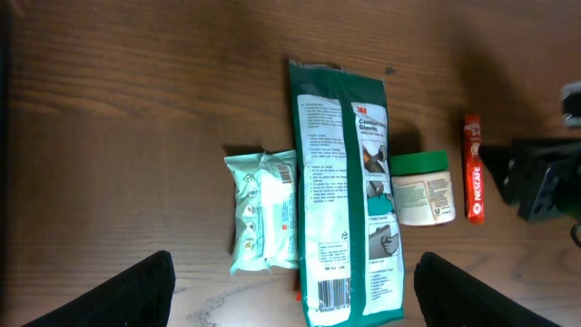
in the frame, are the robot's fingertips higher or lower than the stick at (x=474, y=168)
In the frame, the robot's fingertips appear lower than the stick at (x=474, y=168).
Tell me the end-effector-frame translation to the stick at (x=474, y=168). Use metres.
Move 0.248 metres right, 0.110 metres down and 0.287 metres forward.
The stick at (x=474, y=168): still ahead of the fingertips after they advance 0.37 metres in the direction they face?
no
